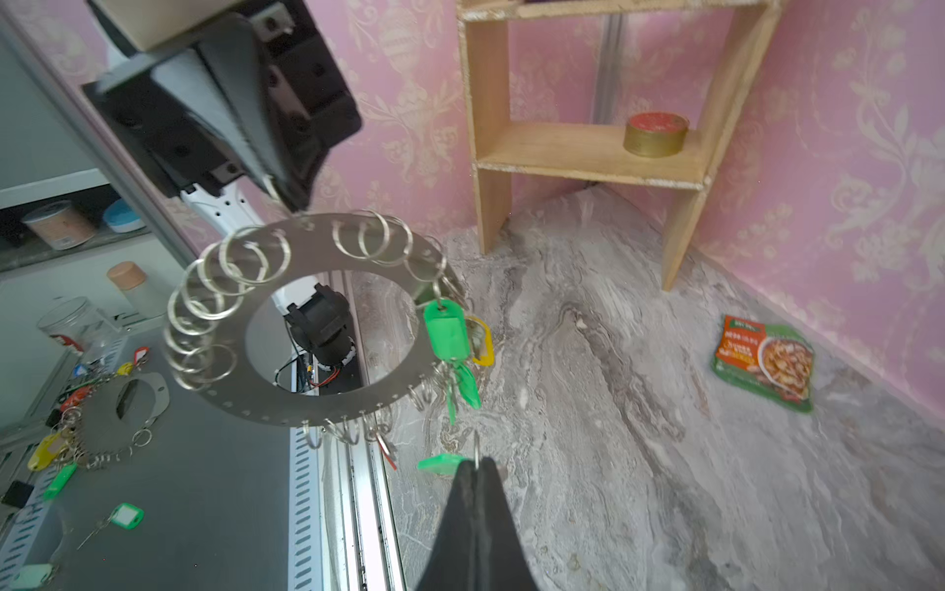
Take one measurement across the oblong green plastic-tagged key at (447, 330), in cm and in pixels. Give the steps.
Actual size ≈ 2.2 cm
Opposite edges: (428, 334), (466, 327)
Apparent size = sqrt((466 - 428)^2 + (334 - 327)^2) = 39 px
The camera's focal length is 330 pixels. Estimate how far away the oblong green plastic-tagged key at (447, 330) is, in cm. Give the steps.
Distance = focal length * actual size / apparent size = 330 * 2.2 / 39 = 18.6 cm
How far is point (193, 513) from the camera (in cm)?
45.5
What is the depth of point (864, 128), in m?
0.446
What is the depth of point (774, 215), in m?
0.579
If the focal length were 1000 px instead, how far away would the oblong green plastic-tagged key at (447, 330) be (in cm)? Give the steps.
Distance = focal length * actual size / apparent size = 1000 * 2.2 / 39 = 56.4 cm
